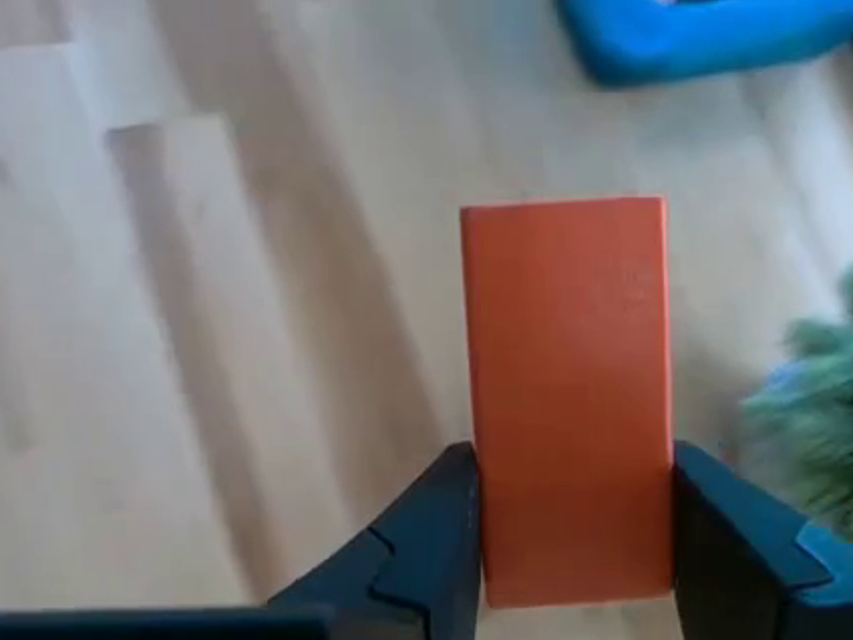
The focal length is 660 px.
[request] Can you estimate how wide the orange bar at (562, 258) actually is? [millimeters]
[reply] 28 millimeters
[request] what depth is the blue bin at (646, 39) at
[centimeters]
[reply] 28.7 centimeters
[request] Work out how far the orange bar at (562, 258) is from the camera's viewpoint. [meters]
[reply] 0.092 meters
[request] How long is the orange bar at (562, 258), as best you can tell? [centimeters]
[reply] 5.9 centimeters
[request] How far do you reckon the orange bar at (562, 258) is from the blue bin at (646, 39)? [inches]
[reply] 9.4 inches
